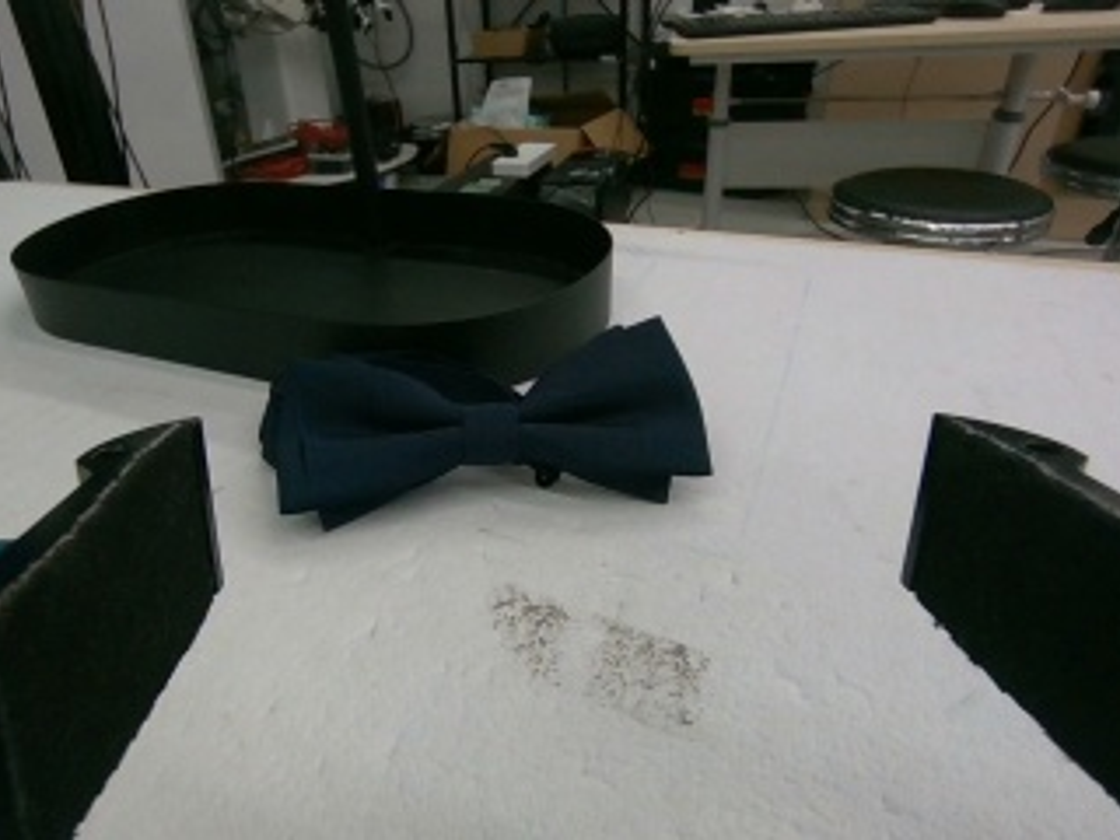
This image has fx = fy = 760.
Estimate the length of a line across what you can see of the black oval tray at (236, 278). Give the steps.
Real span ≈ 25.1 cm
Edge pixels: (22, 276), (610, 284)
Apparent span = √((610 − 22)² + (284 − 276)²) = 588 px
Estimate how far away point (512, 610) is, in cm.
18.2
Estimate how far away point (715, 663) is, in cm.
16.5
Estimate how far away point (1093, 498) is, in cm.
6.8
